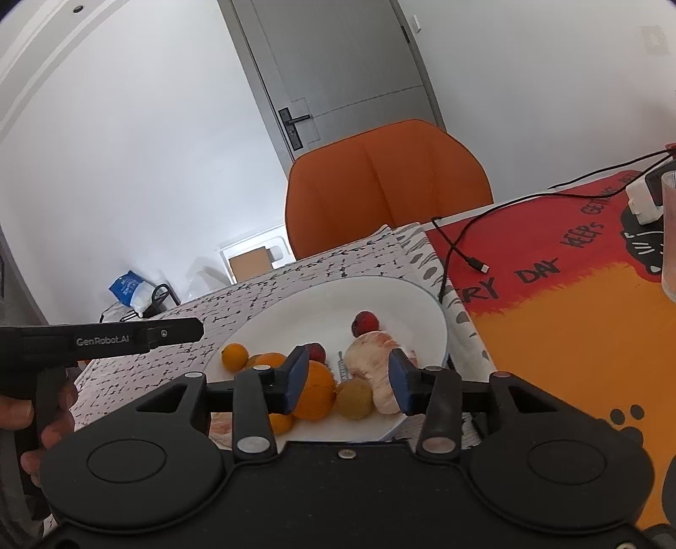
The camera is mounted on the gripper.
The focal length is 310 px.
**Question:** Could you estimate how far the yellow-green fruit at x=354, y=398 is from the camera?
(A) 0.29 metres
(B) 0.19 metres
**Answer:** (B)

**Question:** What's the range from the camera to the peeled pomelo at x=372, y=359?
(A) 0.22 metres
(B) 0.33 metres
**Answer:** (A)

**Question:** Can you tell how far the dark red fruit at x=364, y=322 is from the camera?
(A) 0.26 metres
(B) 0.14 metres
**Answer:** (A)

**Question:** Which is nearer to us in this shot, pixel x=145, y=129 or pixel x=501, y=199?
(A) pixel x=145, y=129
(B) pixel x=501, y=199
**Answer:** (B)

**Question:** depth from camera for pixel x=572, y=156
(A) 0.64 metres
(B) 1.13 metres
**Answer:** (A)

